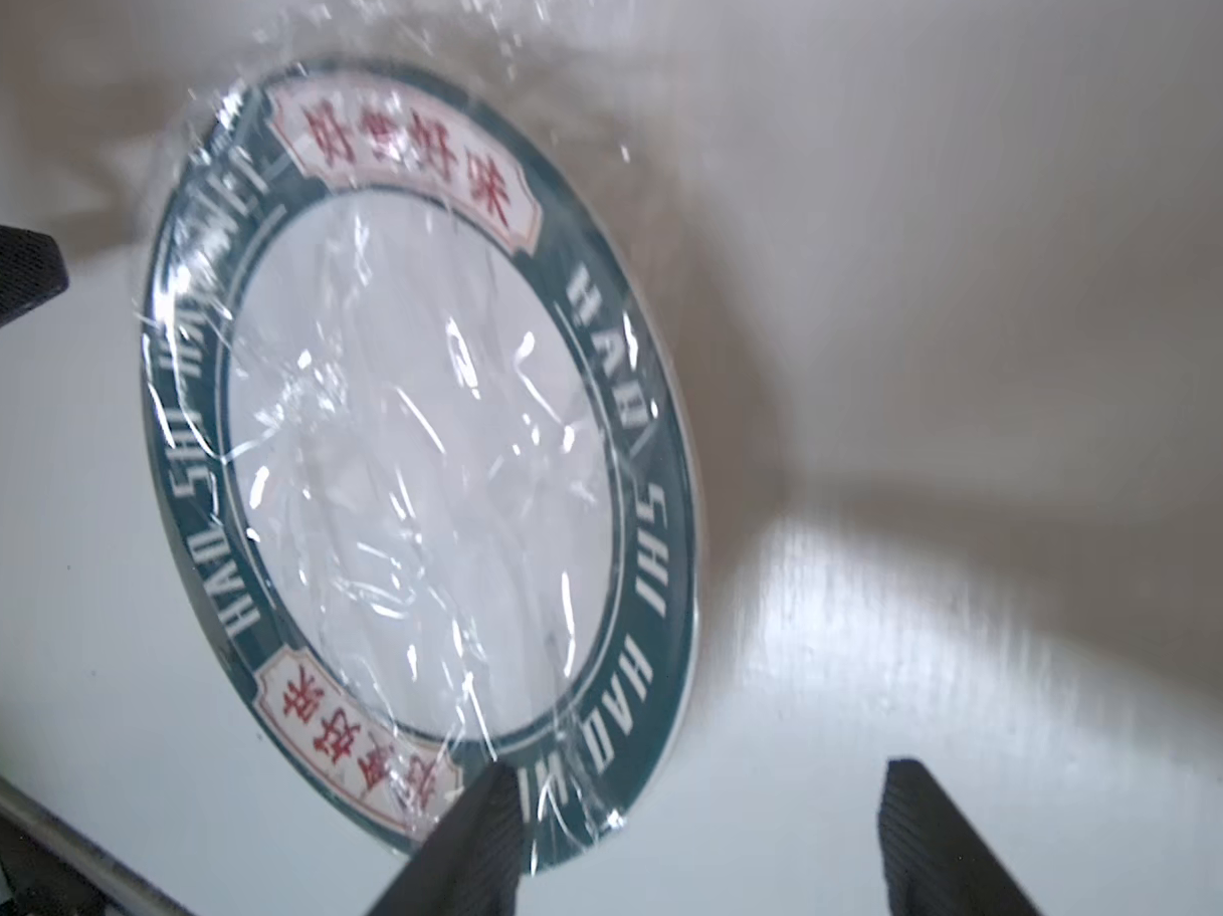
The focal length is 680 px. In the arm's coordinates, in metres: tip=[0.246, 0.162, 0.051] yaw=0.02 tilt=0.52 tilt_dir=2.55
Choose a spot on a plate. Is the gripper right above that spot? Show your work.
Plate: at (645, 494)
Spot straight below the gripper: (787, 652)
Gap right in the image ≈ -0.029 m
Gap up in the image ≈ 0.029 m
Image right, in the arm's axes = (cos(yaw), sin(yaw)) = (cos(0.02), sin(0.02)) = (1.000, 0.020)
Image up, in the arm's axes = (-sin(yaw), cos(yaw)) = (-0.020, 1.000)
Move = gap right × image right + gap up × image up = -0.029 × (1.000, 0.020) + 0.029 × (-0.020, 1.000) = (-0.030, 0.028) m
New position = tip + move = (0.246, 0.162) + (-0.030, 0.028) = (0.216, 0.190) m
Length of the move = √((-0.030)² + 0.028²) = 0.041 m
Lined up (within 0.02 m)? 0.041 ≥ 0.02, so no
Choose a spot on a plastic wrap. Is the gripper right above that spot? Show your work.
Plastic wrap: at (391, 410)
Spot straight below the gripper: (787, 652)
Gap right in the image ≈ -0.100 m
Gap up in the image ≈ 0.039 m
Image right, in the arm's axes = (cos(yaw), sin(yaw)) = (cos(0.02), sin(0.02)) = (1.000, 0.020)
Image up, in the arm's axes = (-sin(yaw), cos(yaw)) = (-0.020, 1.000)
Move = gap right × image right + gap up × image up = -0.100 × (1.000, 0.020) + 0.039 × (-0.020, 1.000) = (-0.101, 0.037) m
New position = tip + move = (0.246, 0.162) + (-0.101, 0.037) = (0.145, 0.199) m
Length of the move = √((-0.101)² + 0.037²) = 0.108 m
Lined up (within 0.02 m)? 0.108 ≥ 0.02, so no
